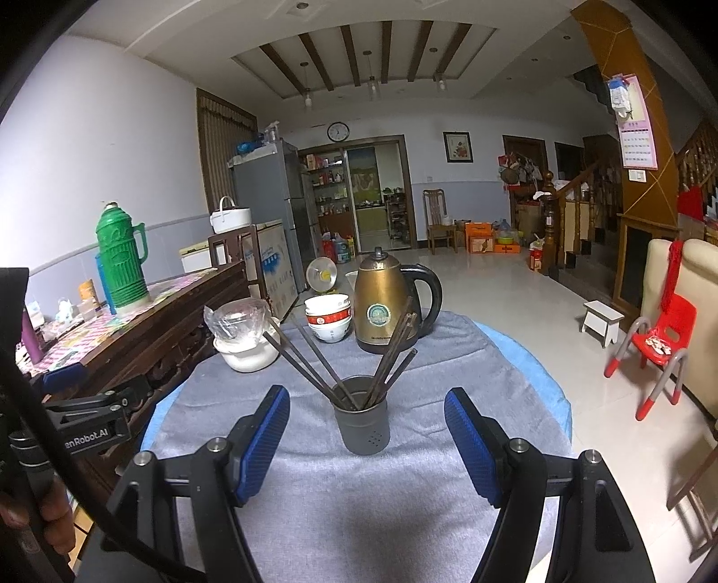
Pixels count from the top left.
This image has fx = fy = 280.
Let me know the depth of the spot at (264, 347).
About 24.6 inches.
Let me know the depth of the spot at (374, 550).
About 9.4 inches.
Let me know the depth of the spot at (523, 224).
About 165.1 inches.
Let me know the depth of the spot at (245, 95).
About 97.6 inches.
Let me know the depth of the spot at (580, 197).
About 87.5 inches.
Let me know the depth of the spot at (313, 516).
About 11.4 inches.
